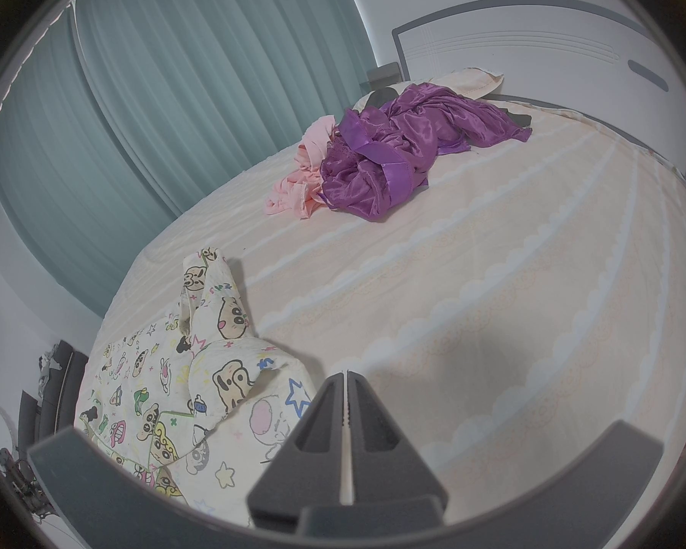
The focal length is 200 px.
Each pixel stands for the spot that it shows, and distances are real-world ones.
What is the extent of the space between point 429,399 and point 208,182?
5.132 ft

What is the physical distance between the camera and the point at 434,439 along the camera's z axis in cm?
8.9

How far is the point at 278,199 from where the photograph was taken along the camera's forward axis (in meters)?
0.348

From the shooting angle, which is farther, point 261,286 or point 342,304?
point 261,286

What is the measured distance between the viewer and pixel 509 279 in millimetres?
131

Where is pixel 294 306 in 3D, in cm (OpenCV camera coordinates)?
(-4.8, 3.1, 18.9)

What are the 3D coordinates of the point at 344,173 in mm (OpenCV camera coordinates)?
(2, -145, 263)

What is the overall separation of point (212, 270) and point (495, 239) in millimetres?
313

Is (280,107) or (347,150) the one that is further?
(280,107)

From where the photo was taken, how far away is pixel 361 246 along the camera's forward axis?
21.1cm

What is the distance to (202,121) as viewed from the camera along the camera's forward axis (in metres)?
0.854

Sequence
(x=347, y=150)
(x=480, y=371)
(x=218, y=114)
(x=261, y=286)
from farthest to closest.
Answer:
(x=218, y=114), (x=347, y=150), (x=261, y=286), (x=480, y=371)

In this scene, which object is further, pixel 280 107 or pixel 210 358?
pixel 280 107

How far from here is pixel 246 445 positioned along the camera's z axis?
0.112m

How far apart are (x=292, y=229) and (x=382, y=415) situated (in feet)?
0.879

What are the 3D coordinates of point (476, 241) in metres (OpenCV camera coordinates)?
(0.127, -0.031, 0.164)

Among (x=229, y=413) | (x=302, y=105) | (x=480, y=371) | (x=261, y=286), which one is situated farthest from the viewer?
(x=302, y=105)

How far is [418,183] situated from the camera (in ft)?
0.746

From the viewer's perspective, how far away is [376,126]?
0.845 feet

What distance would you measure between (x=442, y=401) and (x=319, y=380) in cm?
8.7

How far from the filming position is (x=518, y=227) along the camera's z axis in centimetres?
15.5

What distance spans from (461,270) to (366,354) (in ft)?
0.345

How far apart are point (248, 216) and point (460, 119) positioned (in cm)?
46.5
